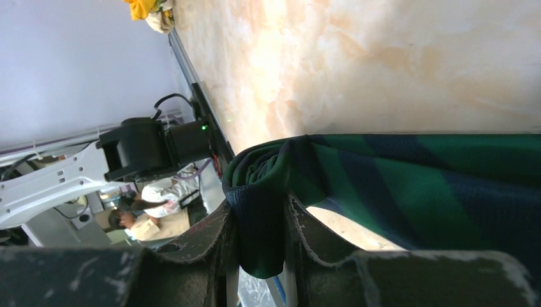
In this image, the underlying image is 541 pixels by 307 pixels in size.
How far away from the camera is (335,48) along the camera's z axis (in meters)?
0.13

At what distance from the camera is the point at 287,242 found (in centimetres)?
10.9

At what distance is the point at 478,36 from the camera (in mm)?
75

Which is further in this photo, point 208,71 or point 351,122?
point 208,71

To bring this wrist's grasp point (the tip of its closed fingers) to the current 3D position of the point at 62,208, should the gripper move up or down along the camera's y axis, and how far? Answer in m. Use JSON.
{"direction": "down", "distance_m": 0.117}

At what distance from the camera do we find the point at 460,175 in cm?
8.5

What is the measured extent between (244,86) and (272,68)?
0.07 m

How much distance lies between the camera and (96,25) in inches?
20.71

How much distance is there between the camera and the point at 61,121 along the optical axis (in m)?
0.65

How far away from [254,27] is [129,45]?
0.50 meters

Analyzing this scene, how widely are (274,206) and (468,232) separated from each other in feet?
0.22

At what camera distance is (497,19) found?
0.230ft

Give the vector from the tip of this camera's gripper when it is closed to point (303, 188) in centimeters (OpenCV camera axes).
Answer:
(2.2, -0.2, 0.7)

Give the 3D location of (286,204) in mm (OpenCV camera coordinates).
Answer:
(7, 21, 119)

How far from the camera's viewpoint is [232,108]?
32.4 cm

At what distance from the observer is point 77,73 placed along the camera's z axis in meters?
0.58

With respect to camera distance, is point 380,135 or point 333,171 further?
point 333,171

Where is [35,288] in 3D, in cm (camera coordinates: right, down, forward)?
(-2.6, 1.5, 3.0)

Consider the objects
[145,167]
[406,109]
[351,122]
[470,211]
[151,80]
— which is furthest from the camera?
[151,80]

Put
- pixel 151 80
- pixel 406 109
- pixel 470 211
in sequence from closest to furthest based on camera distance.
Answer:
pixel 470 211 < pixel 406 109 < pixel 151 80

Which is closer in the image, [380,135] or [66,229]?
[380,135]

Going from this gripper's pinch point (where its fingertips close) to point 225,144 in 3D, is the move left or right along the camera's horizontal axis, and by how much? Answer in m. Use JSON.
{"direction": "left", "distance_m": 0.062}

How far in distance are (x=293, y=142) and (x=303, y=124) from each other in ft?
0.08

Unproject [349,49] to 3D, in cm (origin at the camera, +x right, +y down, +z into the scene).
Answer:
(3.5, -4.6, 12.1)

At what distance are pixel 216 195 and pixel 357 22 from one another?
57.8 cm

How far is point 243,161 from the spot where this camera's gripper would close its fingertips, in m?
0.02

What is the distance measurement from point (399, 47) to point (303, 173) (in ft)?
0.27
